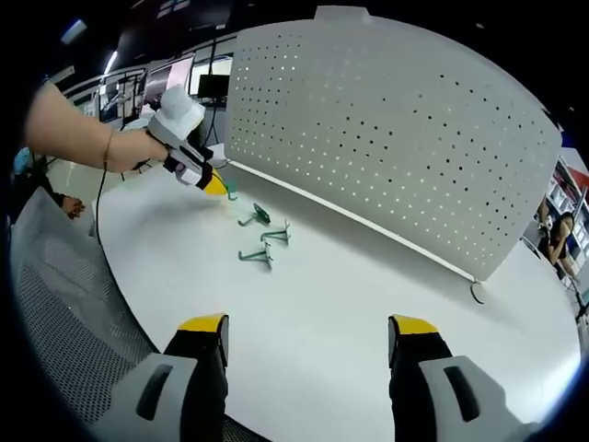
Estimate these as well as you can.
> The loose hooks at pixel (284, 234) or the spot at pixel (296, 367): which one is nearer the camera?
Depth-wise, of the loose hooks at pixel (284, 234) and the spot at pixel (296, 367), the nearer is the spot at pixel (296, 367).
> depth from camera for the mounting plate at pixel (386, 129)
The depth of the mounting plate at pixel (386, 129) is 26.4 centimeters.
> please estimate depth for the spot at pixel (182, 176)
The distance between the lens and the spot at pixel (182, 176) is 23.4 centimeters.
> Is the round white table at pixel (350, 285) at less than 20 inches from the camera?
yes
